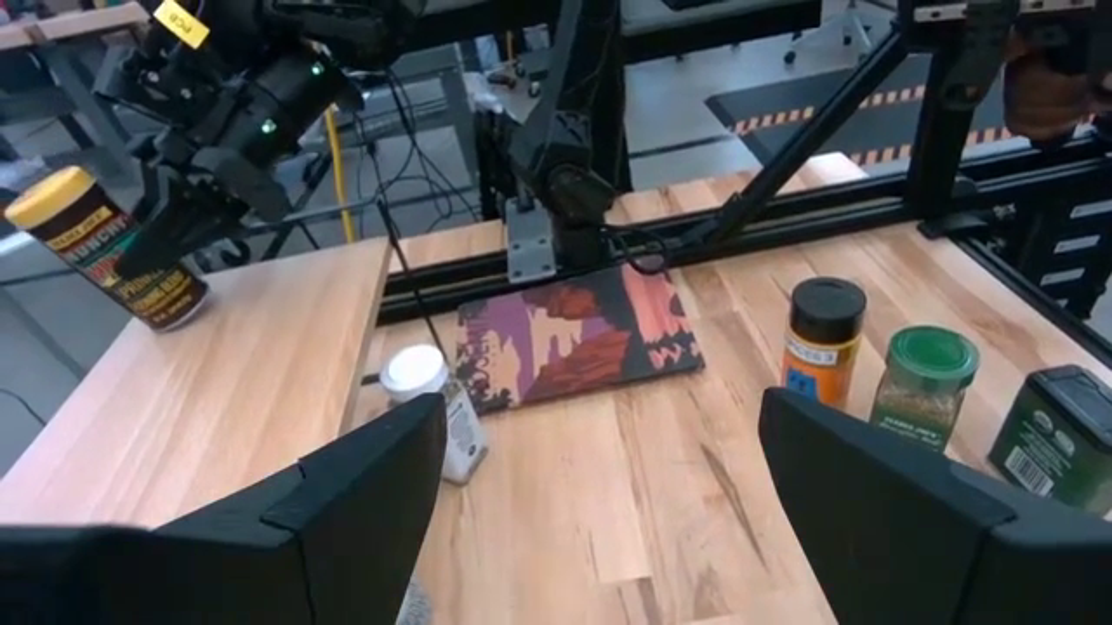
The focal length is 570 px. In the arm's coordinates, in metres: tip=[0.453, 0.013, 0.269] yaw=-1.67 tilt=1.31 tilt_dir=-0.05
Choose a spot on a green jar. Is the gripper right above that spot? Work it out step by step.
Green jar: pixel (932, 355)
Where the gripper would land: below the image
Gap right in the image ≈ 0.171 m
Gap up in the image ≈ 0.166 m
Image right, in the arm's axes = (cos(yaw), sin(yaw)) = (cos(-1.67), sin(-1.67)) = (-0.099, -0.995)
Image up, in the arm's axes = (-sin(yaw), cos(yaw)) = (0.995, -0.099)
Move = gap right · image right + gap up · image up = 0.171 · (-0.099, -0.995) + 0.166 · (0.995, -0.099) = (0.148, -0.187) m
New position = tip + move = (0.453, 0.013) + (0.148, -0.187) = (0.601, -0.174) m
Length of the move = √(0.148² + (-0.187)²) = 0.238 m
Lined up (within 0.02 m)? 0.238 ≥ 0.02, so no
